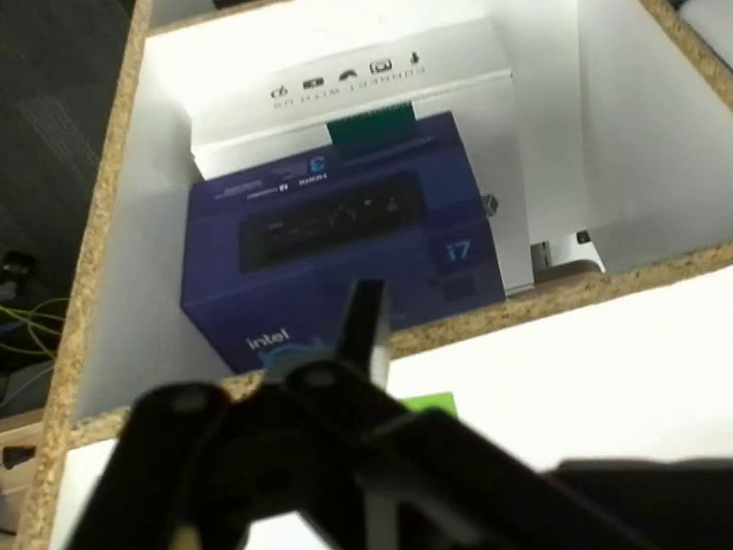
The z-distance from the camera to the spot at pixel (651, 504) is 8.3 centimeters.
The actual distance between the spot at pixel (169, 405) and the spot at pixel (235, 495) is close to 1.9 centimeters.
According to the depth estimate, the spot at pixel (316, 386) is 11.2 centimeters from the camera.
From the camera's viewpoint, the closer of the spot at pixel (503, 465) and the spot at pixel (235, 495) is the spot at pixel (503, 465).
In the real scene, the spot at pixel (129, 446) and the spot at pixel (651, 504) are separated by 7.1 centimeters, point to point.
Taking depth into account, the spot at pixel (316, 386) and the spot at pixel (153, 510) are 3.2 centimeters apart.
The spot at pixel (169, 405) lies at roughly 10.6 centimeters from the camera.
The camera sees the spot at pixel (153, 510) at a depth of 8.7 centimeters.
